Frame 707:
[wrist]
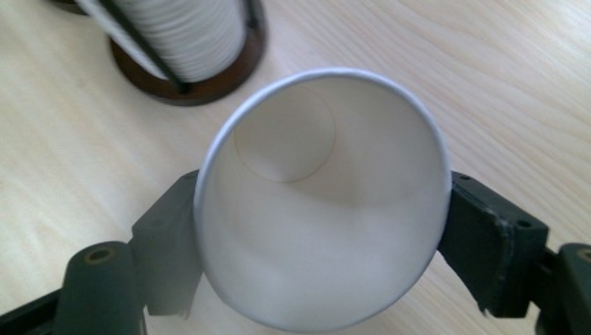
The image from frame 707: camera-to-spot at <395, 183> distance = 0.097 m.
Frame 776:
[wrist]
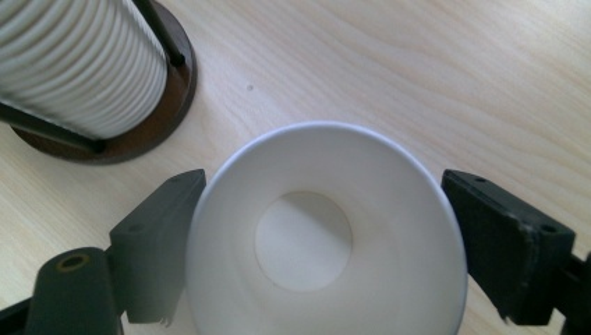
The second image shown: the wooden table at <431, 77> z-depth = 0.186 m.
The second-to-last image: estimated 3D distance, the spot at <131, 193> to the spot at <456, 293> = 0.212 m.
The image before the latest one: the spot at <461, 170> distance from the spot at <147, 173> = 0.204 m.
